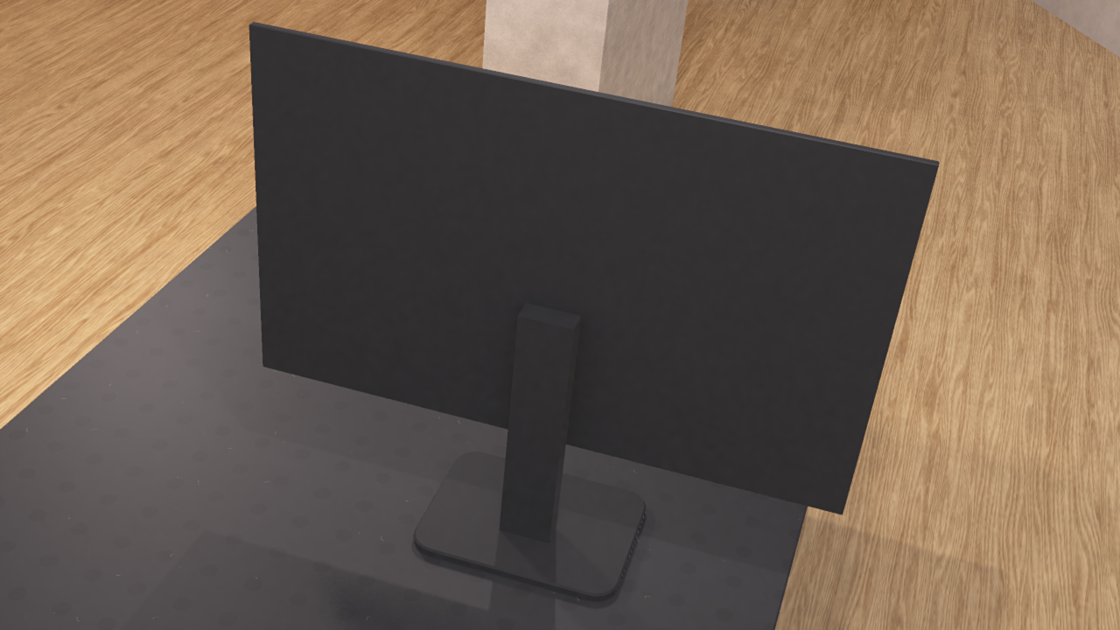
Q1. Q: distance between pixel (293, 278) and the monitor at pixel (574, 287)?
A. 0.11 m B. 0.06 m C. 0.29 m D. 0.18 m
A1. C

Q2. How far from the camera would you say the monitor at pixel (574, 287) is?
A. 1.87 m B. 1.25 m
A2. B

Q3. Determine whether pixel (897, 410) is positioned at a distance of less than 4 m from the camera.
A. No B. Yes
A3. B

